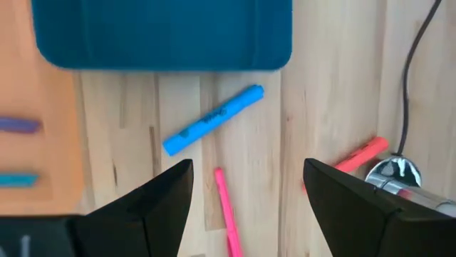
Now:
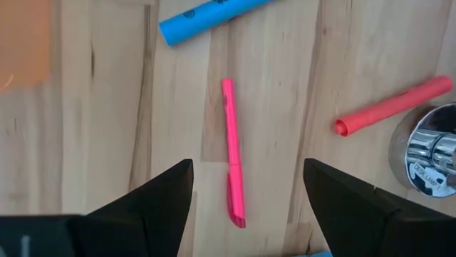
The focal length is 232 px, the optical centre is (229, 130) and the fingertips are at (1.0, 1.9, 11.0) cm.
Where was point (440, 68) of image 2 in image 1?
[379, 131]
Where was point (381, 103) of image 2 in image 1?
[337, 166]
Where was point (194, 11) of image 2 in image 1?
[188, 132]
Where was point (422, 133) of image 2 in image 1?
[374, 177]
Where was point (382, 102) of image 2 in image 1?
[338, 165]
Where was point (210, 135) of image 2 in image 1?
[210, 211]
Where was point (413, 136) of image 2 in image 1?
[367, 180]
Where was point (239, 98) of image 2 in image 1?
[228, 179]
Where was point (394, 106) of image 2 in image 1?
[347, 167]
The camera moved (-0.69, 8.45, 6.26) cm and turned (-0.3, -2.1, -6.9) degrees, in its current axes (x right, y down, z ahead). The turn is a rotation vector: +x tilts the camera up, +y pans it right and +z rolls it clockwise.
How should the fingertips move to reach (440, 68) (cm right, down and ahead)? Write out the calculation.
Match in image 1: (379, 131)
Lens distortion: small
Corrected for the turn = (379, 131) rotated by (0.3, 2.1, 6.9) degrees = (390, 149)
Parallax in y = 149 - 68 = 81 px
Pixels from centre = 149 - 130 = 19 px
Depth = (focal length * move down - pixels from centre * move ahead) / parallax = (232 * 8.45 - 19 * 6.26) / 81 = (1960.4 - 118.94) / 81 = 1841.46 / 81 = 22.7 cm
Right of the camera ~ 20.9 cm
Down from the camera ~ -6.2 cm
Offset = (right, down, depth) - fingertips = (20.9, -6.2, 22.7) - (1.0, 1.9, 11.0) = (19.9, -8.1, 11.7) cm
Is that point where the fingertips would close? no
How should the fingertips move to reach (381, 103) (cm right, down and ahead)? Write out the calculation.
Match in image 1: (337, 166)
Lens distortion: small
Corrected for the turn = (337, 166) rotated by (0.3, 2.1, 6.9) degrees = (342, 179)
Parallax in y = 179 - 103 = 76 px
Pixels from centre = 179 - 130 = 49 px
Depth = (focal length * move down - pixels from centre * move ahead) / parallax = (232 * 8.45 - 49 * 6.26) / 76 = (1960.4 - 306.74) / 76 = 1653.66 / 76 = 21.8 cm
Right of the camera ~ 14.5 cm
Down from the camera ~ -2.5 cm
Offset = (right, down, depth) - fingertips = (14.5, -2.5, 21.8) - (1.0, 1.9, 11.0) = (13.5, -4.4, 10.8) cm
Is that point where the fingertips would close? no
